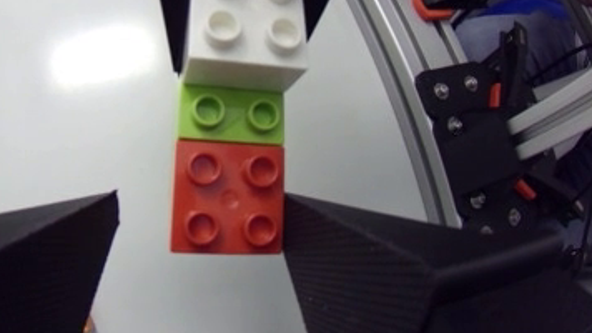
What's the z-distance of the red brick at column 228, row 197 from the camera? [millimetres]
101 mm
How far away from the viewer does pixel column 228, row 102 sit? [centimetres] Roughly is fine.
10 cm
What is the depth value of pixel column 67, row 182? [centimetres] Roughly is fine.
23 cm
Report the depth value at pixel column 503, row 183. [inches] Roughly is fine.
11 in
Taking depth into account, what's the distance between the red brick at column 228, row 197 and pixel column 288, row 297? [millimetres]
184 mm
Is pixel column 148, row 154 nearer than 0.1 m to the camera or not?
No
